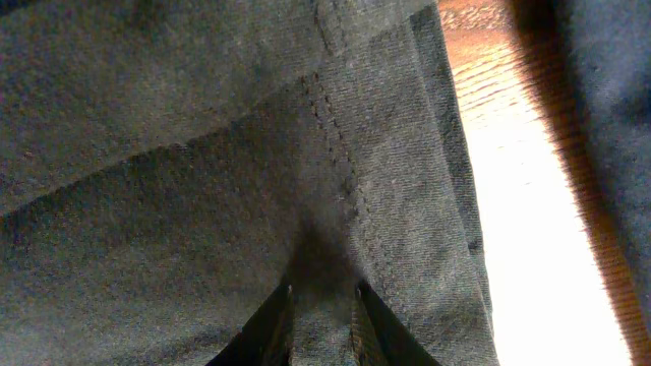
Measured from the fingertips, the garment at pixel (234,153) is 0.049 m away.
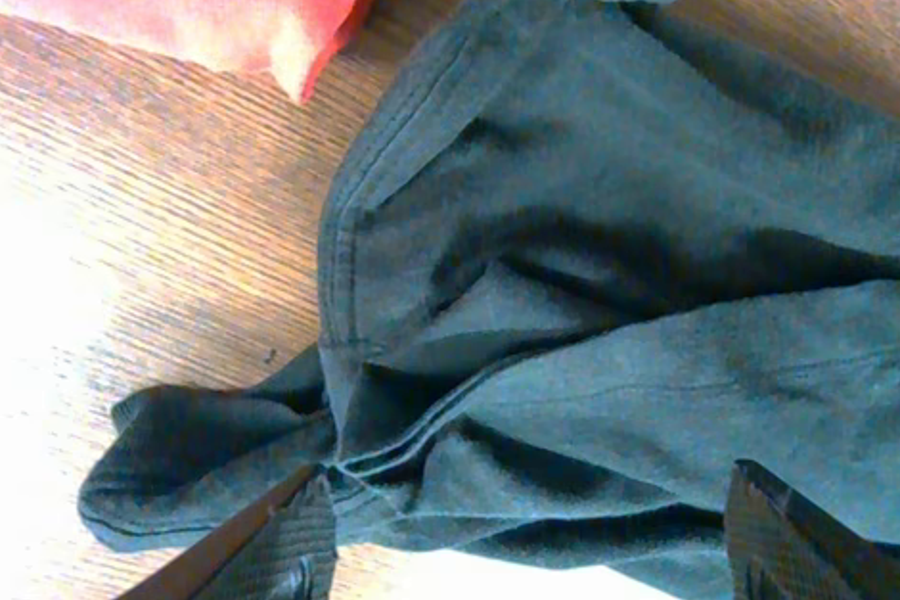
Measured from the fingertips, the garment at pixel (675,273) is 0.100 m away.
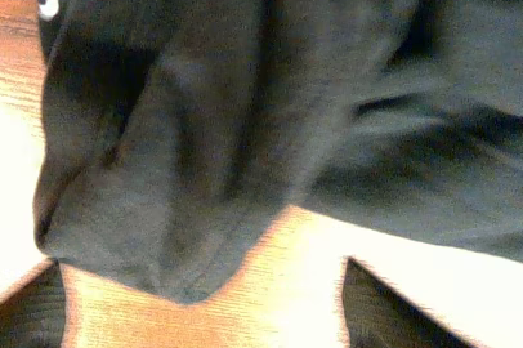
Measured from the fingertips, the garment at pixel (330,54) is 0.075 m away.
